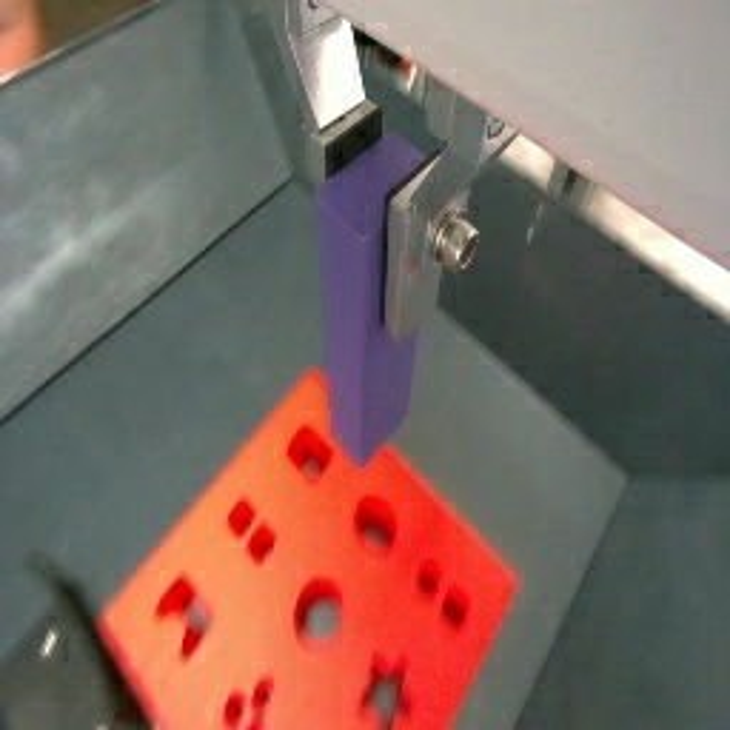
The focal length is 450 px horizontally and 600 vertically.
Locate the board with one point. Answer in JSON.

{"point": [286, 557]}

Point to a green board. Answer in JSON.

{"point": null}

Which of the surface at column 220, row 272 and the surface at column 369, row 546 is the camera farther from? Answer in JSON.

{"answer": "surface at column 220, row 272"}

